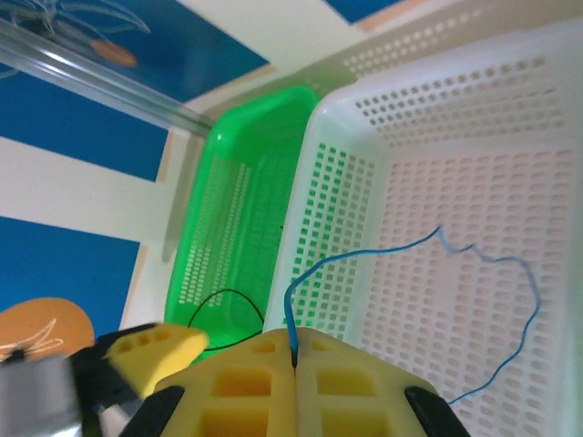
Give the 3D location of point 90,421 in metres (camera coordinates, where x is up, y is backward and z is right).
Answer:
(-0.113, -0.196, -0.110)

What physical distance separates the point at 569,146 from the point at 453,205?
10.2 centimetres

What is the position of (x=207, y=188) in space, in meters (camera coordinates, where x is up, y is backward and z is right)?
(0.049, -0.575, -0.132)

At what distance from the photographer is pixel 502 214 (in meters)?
0.31

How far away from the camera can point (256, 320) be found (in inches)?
20.98

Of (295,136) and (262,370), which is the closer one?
(262,370)

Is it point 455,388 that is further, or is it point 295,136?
point 295,136

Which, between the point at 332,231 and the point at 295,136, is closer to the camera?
the point at 332,231

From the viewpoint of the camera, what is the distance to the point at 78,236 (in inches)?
22.06

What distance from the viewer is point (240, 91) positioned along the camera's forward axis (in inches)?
20.88

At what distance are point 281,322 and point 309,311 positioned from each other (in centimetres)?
3.4

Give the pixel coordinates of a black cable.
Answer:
(227, 289)

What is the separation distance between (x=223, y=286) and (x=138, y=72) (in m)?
0.36

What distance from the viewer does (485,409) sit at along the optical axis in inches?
11.40

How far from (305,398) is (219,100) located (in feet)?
1.89

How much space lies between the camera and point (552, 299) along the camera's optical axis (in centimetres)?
27.2

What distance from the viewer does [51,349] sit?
543 mm

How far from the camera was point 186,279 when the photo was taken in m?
0.56
